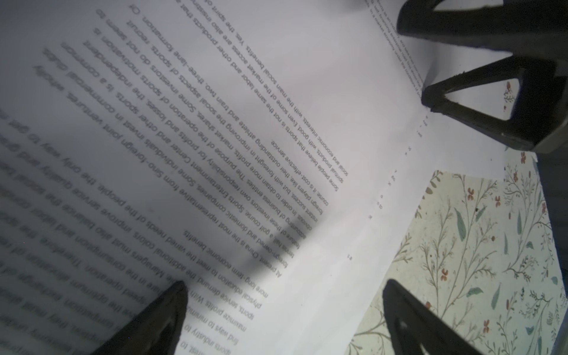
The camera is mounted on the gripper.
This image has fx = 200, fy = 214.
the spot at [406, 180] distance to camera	168 mm
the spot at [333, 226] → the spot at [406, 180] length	82 mm
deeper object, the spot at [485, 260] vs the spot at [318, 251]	the spot at [485, 260]
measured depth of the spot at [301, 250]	125 mm
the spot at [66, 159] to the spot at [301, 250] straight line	119 mm
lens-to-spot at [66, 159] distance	80 mm
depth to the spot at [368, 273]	148 mm
